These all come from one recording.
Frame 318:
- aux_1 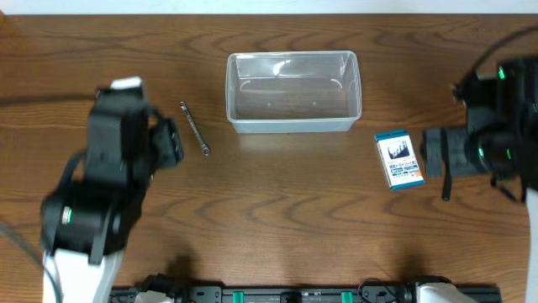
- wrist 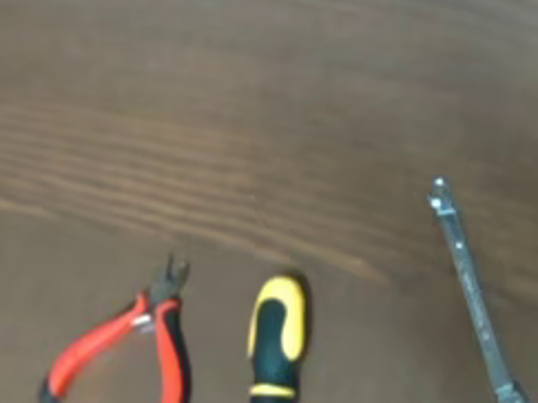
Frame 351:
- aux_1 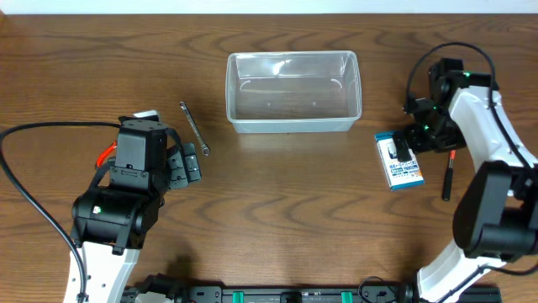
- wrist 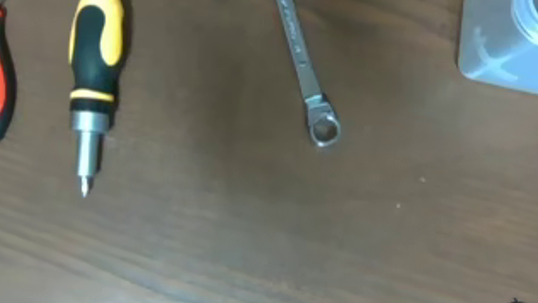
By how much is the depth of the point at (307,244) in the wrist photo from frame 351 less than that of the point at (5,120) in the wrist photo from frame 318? 20.7 cm
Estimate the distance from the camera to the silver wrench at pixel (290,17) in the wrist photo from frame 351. ~33.6 cm
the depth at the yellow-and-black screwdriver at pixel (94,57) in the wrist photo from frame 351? ~30.2 cm
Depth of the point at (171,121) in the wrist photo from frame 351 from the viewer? ~32.6 cm
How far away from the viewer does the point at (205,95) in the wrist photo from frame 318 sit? ~51.0 cm
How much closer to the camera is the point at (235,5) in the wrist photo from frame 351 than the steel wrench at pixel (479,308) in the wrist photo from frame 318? 6.0 cm
